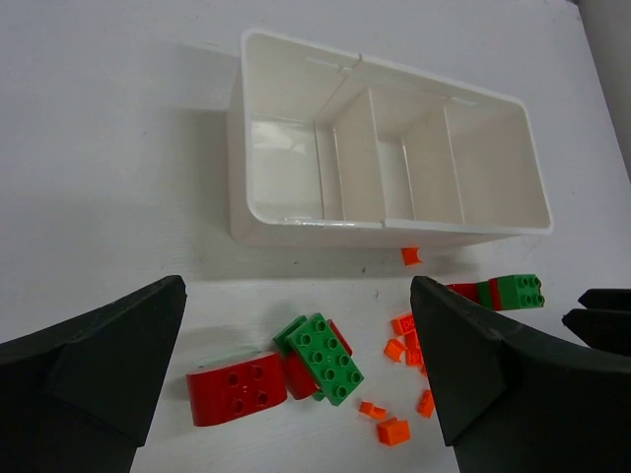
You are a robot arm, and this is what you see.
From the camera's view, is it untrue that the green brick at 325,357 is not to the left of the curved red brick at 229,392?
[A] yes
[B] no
B
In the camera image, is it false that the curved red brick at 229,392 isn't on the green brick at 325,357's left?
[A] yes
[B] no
A
